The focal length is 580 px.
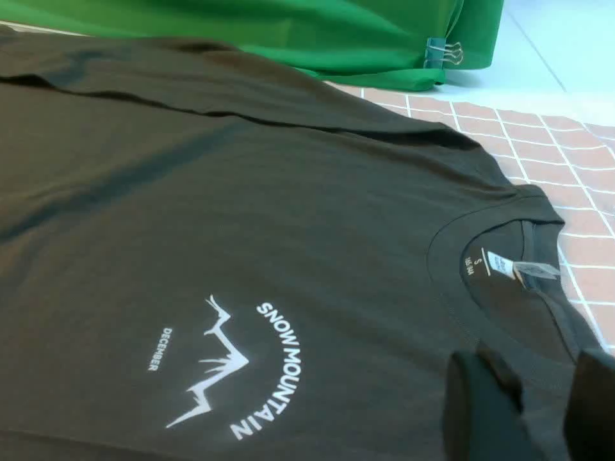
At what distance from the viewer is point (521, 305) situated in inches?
14.59

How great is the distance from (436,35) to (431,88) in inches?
2.37

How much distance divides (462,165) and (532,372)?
23.9 centimetres

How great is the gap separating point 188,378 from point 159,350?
0.024 metres

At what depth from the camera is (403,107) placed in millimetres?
618

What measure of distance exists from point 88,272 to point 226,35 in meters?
0.395

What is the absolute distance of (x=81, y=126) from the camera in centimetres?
48.3

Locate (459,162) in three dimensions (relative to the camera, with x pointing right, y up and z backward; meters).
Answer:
(0.137, 0.062, -0.524)

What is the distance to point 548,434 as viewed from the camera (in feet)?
0.951

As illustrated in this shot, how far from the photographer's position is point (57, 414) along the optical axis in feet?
0.866

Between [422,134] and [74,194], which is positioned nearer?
[74,194]

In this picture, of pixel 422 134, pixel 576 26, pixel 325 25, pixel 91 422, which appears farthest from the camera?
pixel 576 26

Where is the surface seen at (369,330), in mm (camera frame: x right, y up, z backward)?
(36, -58, -335)

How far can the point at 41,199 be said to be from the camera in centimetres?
38.9

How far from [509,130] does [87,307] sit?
18.20 inches

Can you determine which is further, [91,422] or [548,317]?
[548,317]

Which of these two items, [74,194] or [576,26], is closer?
[74,194]

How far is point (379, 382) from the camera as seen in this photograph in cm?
30.4

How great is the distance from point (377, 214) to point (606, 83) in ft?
1.738

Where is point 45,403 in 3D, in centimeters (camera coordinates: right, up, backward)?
(-12.0, -7.9, -26.8)

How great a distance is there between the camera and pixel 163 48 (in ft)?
2.101

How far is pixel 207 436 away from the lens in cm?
26.5

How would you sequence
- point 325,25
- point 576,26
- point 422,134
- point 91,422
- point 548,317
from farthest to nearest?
1. point 576,26
2. point 325,25
3. point 422,134
4. point 548,317
5. point 91,422
